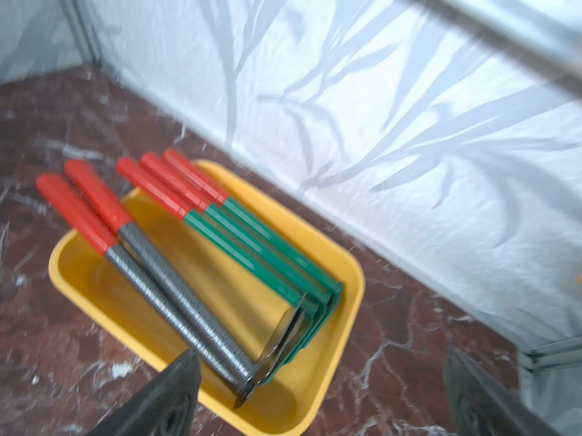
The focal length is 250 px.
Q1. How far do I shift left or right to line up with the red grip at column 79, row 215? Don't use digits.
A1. Left eleven inches

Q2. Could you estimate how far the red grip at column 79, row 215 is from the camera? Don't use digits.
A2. Eleven inches

